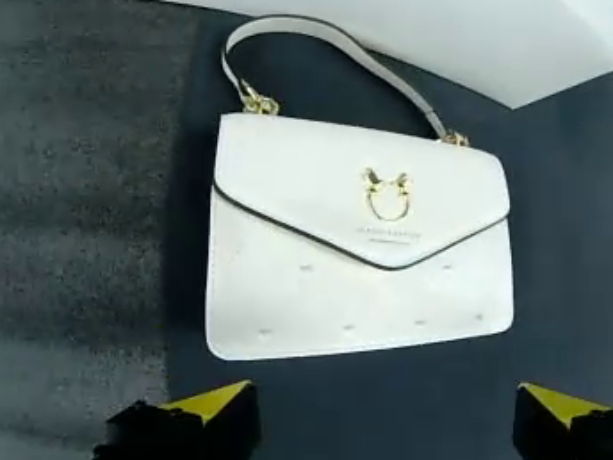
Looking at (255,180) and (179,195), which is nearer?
(255,180)

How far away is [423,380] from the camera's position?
0.274m

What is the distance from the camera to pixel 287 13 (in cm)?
25.2

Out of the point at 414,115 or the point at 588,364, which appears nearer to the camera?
the point at 414,115

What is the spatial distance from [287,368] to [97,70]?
0.260 m

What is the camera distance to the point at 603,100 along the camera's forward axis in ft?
1.256

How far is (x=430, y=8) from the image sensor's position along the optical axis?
0.215 m

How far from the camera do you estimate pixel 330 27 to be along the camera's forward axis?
0.847ft

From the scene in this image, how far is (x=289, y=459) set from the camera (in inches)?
9.58

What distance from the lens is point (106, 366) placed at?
0.723 feet

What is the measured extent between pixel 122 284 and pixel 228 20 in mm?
206

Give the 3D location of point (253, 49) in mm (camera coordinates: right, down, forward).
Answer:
(-45, -137, 264)

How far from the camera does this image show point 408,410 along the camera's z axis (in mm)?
269

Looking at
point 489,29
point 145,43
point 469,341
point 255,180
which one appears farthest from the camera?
point 469,341

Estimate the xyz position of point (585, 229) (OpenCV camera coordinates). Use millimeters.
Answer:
(311, -7, 342)

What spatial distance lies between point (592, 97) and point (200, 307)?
0.518 meters

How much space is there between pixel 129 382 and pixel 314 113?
231 mm

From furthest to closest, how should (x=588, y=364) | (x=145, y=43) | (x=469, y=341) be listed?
1. (x=588, y=364)
2. (x=469, y=341)
3. (x=145, y=43)

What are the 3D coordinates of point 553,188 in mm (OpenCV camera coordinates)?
(253, -49, 331)

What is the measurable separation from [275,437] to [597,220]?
0.419 meters

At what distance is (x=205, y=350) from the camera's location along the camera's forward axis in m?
0.239

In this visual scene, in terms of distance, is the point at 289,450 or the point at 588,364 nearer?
the point at 289,450

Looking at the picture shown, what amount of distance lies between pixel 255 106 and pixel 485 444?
34.8cm
